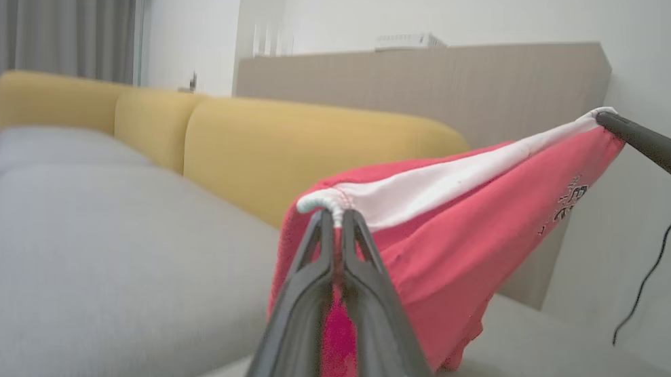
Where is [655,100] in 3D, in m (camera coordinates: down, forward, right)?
(-0.230, 0.819, 0.826)

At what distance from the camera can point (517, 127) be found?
795 millimetres

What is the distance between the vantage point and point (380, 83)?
42.68 inches

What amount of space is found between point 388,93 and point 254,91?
807mm

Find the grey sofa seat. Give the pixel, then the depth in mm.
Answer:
(106, 264), 516 mm

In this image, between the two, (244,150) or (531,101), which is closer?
(531,101)

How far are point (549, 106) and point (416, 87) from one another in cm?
36.7

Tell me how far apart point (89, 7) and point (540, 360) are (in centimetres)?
375.5

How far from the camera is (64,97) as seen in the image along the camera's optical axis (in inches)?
82.00

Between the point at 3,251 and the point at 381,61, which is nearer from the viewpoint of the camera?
the point at 3,251

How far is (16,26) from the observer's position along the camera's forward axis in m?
2.451

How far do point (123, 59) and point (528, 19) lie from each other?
3.312 metres

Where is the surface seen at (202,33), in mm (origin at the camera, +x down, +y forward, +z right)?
(-932, 1985, -797)

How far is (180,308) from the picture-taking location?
0.459 m

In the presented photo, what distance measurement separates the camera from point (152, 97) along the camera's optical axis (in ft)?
5.623

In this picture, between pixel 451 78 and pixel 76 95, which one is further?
pixel 76 95

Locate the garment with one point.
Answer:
(444, 243)

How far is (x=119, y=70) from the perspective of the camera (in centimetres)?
301.7

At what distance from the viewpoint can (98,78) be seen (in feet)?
9.524
